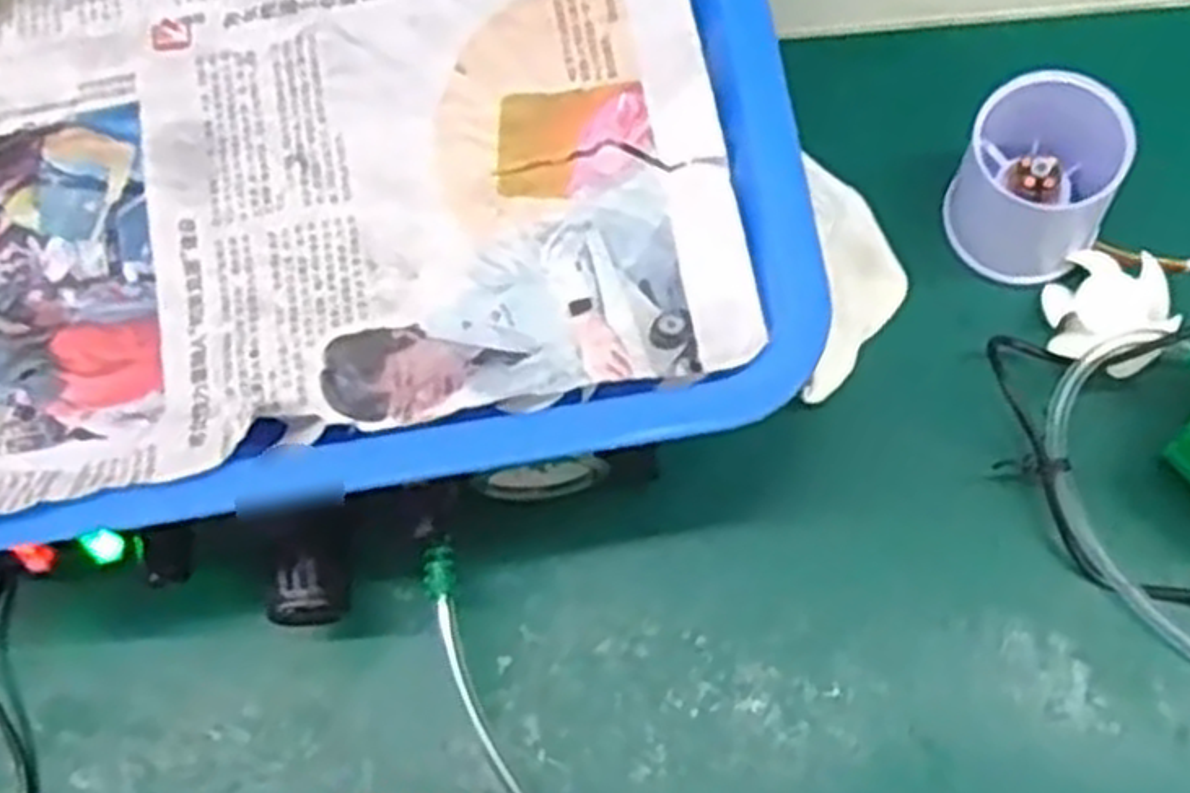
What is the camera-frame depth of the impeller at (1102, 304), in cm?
40.8
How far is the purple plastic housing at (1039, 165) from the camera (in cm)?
40.1
